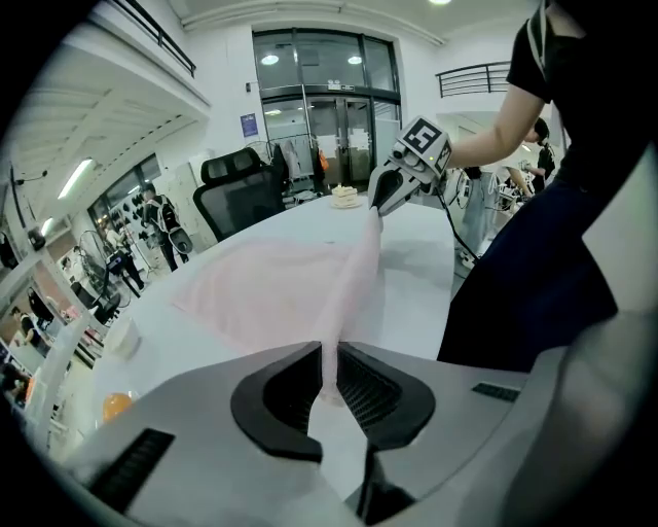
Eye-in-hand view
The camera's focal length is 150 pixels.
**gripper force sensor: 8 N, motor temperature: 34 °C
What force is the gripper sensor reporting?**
The gripper force sensor is reporting 8 N.

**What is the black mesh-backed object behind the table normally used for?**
It is a chair, used for sitting on.

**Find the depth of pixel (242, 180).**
77.8 cm

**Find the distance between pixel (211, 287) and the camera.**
31.3 cm

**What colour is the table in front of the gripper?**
White

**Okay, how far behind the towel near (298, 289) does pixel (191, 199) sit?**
206.2 cm

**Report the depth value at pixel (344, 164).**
358.9 cm

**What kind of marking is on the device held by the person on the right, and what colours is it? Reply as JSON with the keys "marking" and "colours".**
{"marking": "square blocky tag pattern", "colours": ["black", "white"]}

